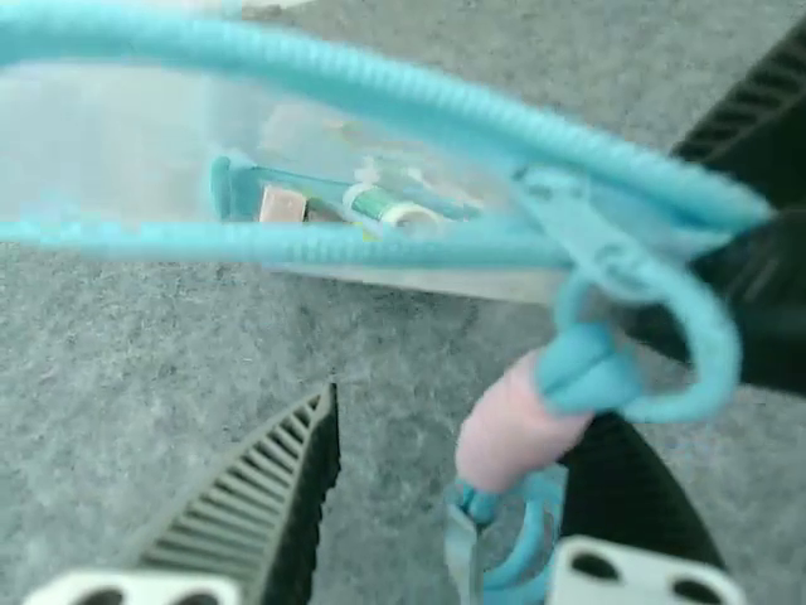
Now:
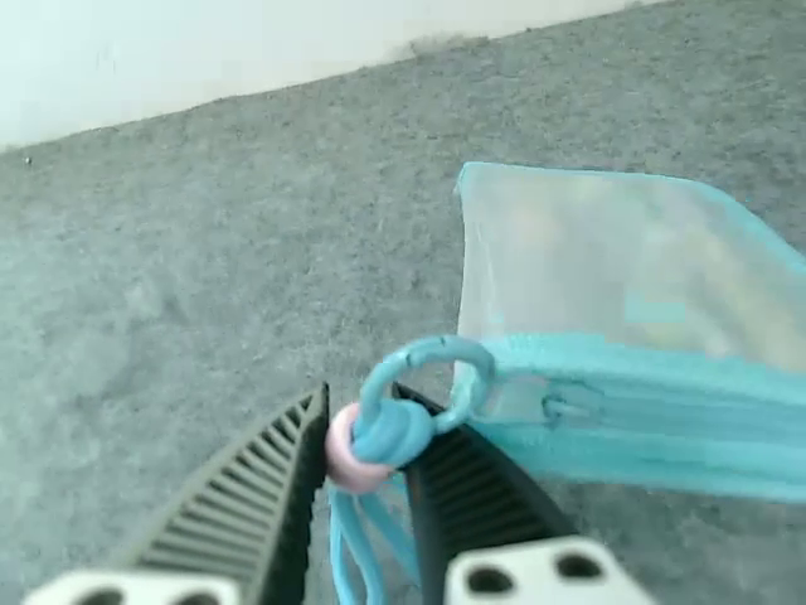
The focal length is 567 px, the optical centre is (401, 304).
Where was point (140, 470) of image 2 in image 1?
out of view
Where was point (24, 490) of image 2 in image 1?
out of view
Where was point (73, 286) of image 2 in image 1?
out of view
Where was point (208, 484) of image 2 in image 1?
on the gripper
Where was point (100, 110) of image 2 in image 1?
out of view
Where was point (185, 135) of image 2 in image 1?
out of view
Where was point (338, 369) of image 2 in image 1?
[141, 372]
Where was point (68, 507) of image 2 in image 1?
out of view
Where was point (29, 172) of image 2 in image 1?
out of view
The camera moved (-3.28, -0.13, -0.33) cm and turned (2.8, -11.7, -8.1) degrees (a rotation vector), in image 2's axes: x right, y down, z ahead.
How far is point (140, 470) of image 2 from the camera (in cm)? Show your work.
In image 1: out of view, so can't triangulate
Estimated depth ~ 23.7 cm
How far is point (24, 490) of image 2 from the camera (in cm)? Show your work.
In image 1: out of view, so can't triangulate
Estimated depth ~ 24.0 cm
